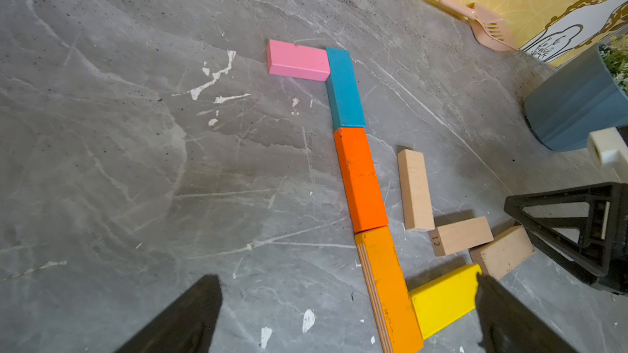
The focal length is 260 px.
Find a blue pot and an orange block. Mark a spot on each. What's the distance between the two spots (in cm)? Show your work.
Blue pot: pixel (579, 103), depth: about 37.3 cm
Orange block: pixel (402, 341), depth: about 19.3 cm
Offset across the image: about 34.9 cm
Depth offset = 37.3 - 19.3 = 18.0 cm
Straight-line distance = sqrt(offset across the image^2 + depth offset^2) = sqrt(34.9^2 + 18.0^2) = 39.3 cm
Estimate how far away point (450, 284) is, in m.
0.232
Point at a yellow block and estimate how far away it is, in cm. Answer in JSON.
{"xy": [443, 299], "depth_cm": 22.2}
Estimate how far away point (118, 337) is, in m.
0.140
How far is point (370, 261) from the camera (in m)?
0.208
